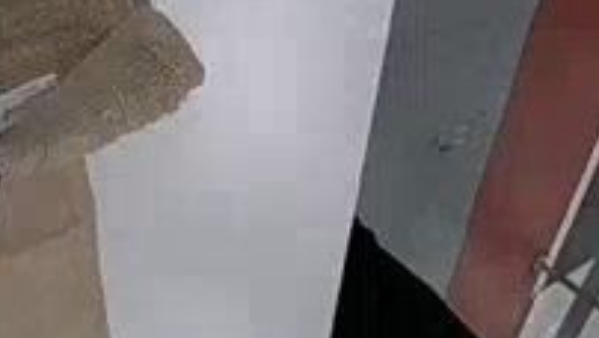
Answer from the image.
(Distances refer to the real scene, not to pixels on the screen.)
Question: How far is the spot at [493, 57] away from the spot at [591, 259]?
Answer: Close to 2.27 meters.

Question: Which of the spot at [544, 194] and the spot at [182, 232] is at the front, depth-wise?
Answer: the spot at [182, 232]

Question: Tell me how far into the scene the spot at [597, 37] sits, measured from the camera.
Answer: It's roughly 2.55 meters from the lens.

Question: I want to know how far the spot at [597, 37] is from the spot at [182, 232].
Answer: 2.48 meters or so.

